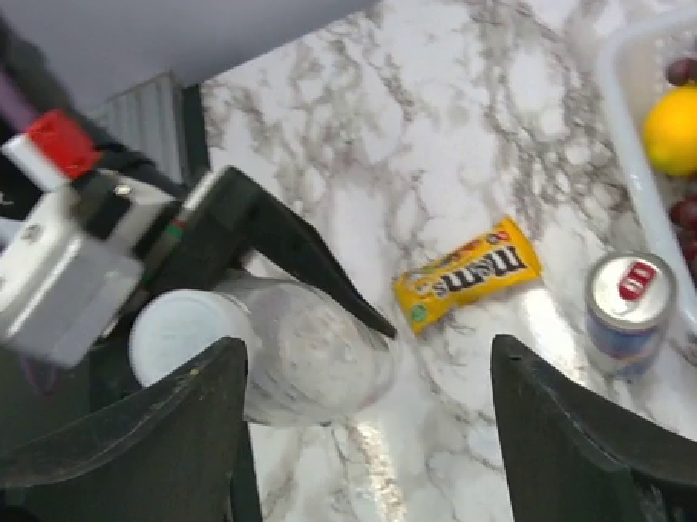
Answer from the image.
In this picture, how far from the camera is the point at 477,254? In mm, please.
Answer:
507mm
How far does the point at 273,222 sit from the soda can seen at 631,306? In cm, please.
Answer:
21.7cm
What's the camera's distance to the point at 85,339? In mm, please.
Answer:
192mm
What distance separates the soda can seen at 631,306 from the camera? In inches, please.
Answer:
13.3in
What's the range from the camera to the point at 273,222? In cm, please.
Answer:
25.6cm
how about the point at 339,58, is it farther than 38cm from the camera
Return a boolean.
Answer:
True
